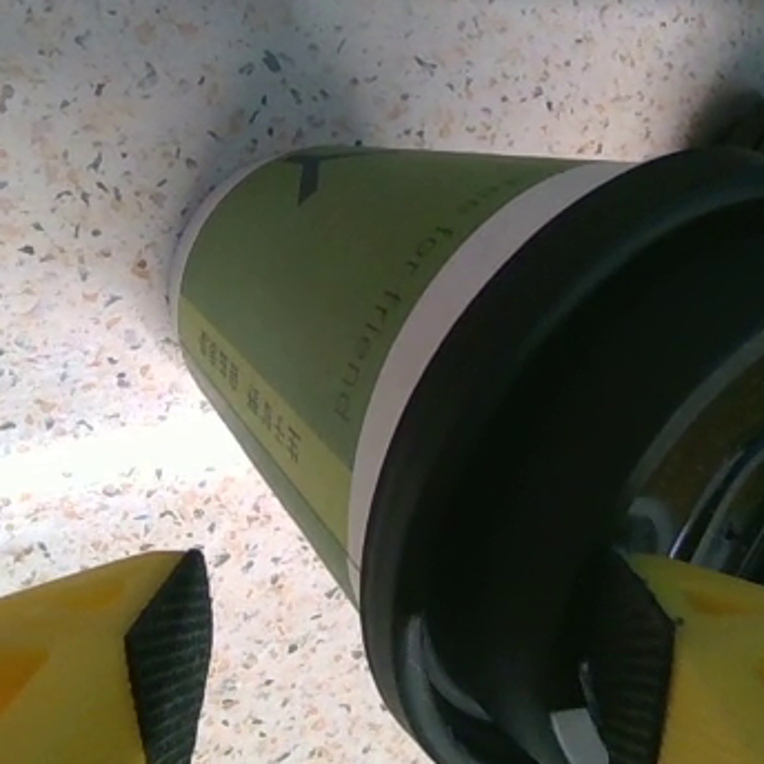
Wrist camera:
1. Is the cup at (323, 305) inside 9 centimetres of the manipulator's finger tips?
Yes.
